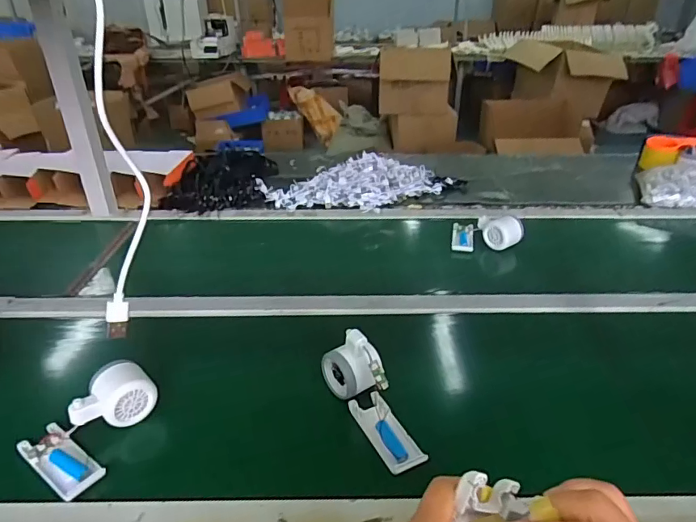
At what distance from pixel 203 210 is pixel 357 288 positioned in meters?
0.400

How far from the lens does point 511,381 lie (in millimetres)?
687

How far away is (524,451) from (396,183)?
0.648 metres

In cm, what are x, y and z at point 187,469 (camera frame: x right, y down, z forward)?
(-18.8, 24.4, 54.8)

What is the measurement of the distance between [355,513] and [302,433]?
0.580 feet

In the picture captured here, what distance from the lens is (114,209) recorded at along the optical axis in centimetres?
100.3

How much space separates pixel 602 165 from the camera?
4.235 ft

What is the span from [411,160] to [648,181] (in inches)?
22.53

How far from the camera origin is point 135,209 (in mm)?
1034

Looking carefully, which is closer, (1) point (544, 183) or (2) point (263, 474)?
(2) point (263, 474)

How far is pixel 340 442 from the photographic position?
596 millimetres

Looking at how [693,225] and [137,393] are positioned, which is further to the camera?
[693,225]

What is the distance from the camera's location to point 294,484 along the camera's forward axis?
22.50 inches

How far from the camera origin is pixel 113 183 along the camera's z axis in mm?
1044

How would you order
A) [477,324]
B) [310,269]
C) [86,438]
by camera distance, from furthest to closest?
[310,269]
[477,324]
[86,438]

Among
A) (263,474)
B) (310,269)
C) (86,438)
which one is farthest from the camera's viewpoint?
(310,269)

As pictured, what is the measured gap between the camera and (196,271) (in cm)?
88.4

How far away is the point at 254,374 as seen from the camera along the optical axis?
2.012ft

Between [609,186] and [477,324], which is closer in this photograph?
[477,324]

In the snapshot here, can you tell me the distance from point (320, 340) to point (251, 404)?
12.2 centimetres

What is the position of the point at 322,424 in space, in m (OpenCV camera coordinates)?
(-0.032, 0.211, 0.604)

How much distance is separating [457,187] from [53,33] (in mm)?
887

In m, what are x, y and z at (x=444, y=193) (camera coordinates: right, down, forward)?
(0.232, -0.163, 1.128)
